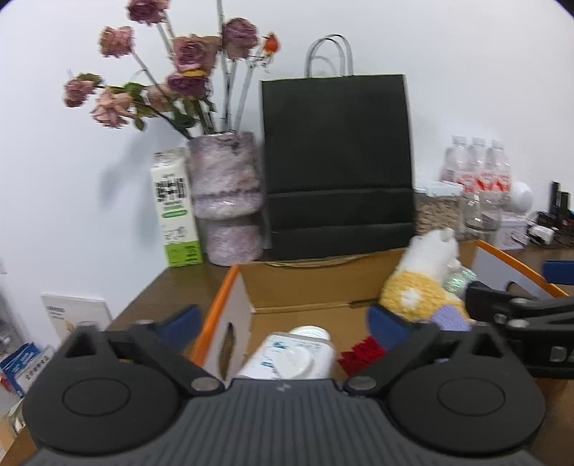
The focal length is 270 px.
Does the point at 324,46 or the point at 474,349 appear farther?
the point at 324,46

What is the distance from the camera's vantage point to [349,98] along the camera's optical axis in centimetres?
38.9

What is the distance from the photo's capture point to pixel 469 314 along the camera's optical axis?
8.15 inches

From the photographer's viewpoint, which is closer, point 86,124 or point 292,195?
point 292,195

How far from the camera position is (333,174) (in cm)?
42.8

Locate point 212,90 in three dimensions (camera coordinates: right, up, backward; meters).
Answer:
(-0.148, 0.307, -0.477)

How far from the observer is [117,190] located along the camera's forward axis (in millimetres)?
582

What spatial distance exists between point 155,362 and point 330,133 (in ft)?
1.368

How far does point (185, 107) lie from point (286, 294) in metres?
0.349

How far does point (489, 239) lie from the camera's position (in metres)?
0.417

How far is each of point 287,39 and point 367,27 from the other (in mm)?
180

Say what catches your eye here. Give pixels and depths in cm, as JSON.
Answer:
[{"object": "cardboard box", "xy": [287, 287], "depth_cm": 31.9}, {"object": "red flower", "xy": [358, 353], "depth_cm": 18.3}, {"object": "yellow sweater", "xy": [423, 280], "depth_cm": 23.7}, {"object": "white bottle", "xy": [287, 355], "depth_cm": 18.7}]

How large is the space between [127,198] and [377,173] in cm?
57.5

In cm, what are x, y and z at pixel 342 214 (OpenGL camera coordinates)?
(9.7, 4.3, -44.6)

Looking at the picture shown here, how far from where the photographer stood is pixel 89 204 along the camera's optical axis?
59.8cm

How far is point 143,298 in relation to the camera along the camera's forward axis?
0.392m

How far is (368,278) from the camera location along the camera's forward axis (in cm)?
31.5

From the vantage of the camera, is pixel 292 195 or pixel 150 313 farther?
pixel 292 195
